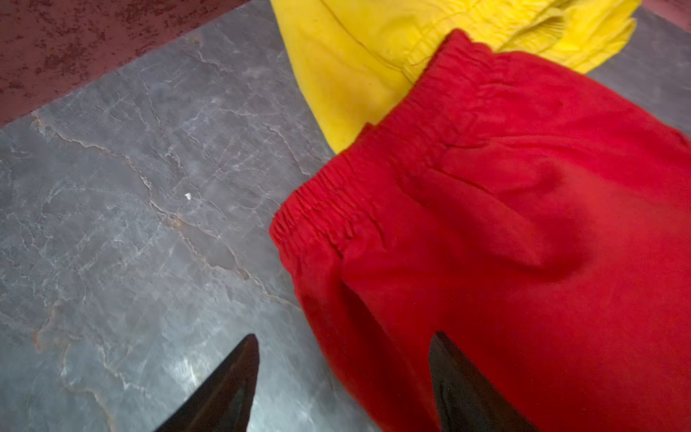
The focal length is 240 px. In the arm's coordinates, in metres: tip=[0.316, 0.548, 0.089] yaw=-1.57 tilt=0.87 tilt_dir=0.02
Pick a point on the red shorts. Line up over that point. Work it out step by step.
Red shorts: at (495, 222)
Where the gripper would land: (339, 342)
Gap right in the picture ≈ 0.089 m
Gap up in the picture ≈ 0.057 m
Picture right, in the arm's axes = (cos(yaw), sin(yaw)) = (cos(-1.57), sin(-1.57)) = (0.001, -1.000)
Picture up, in the arm's axes = (-sin(yaw), cos(yaw)) = (1.000, 0.001)
Move = gap right × picture right + gap up × picture up = 0.089 × (0.001, -1.000) + 0.057 × (1.000, 0.001) = (0.057, -0.089) m
New position = tip + move = (0.316, 0.548) + (0.057, -0.089) = (0.373, 0.459) m
Length of the move = √(0.057² + (-0.089)²) = 0.106 m
Lined up to begin with (within 0.02 m)? 0.106 ≥ 0.02, so no
